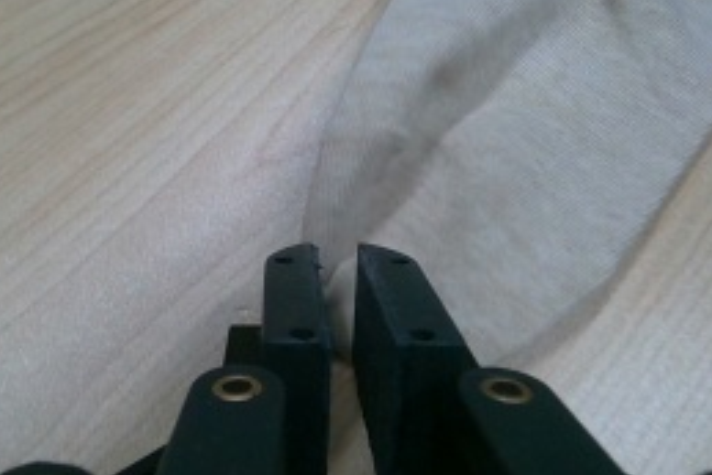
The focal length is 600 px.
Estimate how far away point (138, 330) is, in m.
0.117
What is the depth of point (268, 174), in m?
0.133
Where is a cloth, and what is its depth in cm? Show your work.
Position in the image: (551, 72)
Edge pixels: (368, 47), (670, 188)
Size in pixels = sqrt((670 - 368)^2 + (188 - 47)^2) = 333 px
Physical size: about 7.6 cm
Distance from the camera = focal length * physical size / size in pixels = 600 * 7.6 / 333 = 13.7 cm
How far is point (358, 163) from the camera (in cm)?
11.5
